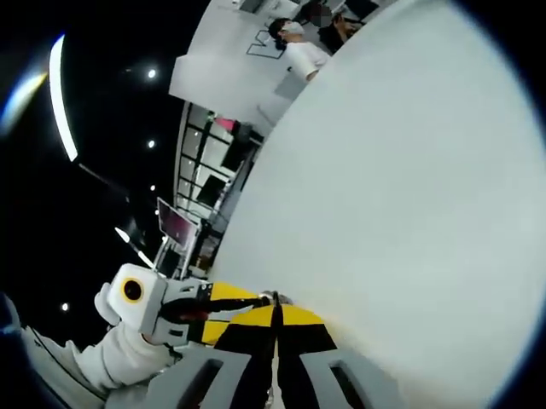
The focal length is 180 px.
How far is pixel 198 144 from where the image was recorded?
3496 millimetres

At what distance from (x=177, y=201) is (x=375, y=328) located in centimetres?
579.5

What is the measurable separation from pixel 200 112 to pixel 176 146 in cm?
99.2

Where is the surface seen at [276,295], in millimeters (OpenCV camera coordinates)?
(1, 61, 132)

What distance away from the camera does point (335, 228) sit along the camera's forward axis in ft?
0.43

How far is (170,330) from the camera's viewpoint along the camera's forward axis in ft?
0.43

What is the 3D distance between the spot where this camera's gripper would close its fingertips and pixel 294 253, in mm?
55

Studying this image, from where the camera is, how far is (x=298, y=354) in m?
0.05

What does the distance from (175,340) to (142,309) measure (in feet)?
0.15

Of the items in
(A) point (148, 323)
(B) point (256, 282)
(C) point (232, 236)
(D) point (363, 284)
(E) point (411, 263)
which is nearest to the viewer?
(E) point (411, 263)

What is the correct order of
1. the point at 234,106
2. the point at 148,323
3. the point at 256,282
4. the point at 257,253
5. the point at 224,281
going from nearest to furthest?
the point at 148,323 → the point at 256,282 → the point at 257,253 → the point at 224,281 → the point at 234,106

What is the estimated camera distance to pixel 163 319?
0.457ft

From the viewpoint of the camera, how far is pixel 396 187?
9.2 cm

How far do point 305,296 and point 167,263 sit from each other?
3.82m

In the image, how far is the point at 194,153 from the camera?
145.73 inches

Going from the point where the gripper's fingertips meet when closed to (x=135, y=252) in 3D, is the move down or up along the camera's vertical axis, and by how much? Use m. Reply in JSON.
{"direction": "down", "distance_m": 0.840}

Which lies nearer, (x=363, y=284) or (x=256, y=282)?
(x=363, y=284)

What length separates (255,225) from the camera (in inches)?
13.60

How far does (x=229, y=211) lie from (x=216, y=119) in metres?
1.31

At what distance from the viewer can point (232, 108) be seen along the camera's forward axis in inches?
80.22

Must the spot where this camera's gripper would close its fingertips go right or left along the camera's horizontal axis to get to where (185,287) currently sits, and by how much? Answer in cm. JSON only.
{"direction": "left", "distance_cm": 10.3}

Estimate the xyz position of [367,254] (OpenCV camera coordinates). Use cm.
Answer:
(5.4, 2.2, 9.4)

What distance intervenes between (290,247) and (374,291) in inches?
4.39

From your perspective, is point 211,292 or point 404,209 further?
point 211,292

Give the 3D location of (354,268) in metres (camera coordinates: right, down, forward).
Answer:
(0.048, 0.031, 0.098)

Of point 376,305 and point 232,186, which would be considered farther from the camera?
point 232,186

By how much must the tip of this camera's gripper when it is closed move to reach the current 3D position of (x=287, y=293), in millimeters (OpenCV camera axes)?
(6, 6, 24)
